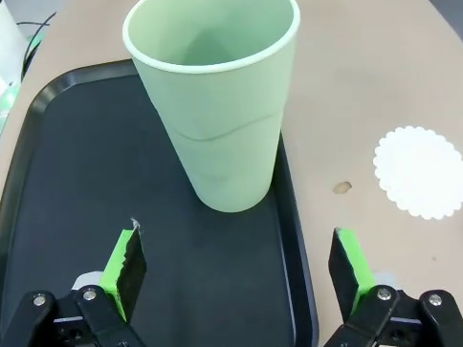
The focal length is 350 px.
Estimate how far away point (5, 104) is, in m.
0.56
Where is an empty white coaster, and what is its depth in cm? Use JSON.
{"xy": [421, 172], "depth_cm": 27.9}
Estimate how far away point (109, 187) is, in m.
0.29
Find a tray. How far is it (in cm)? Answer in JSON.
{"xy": [58, 220], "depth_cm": 27.2}
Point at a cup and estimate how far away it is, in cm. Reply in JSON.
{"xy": [215, 86], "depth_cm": 14.1}
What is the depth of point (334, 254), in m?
0.13
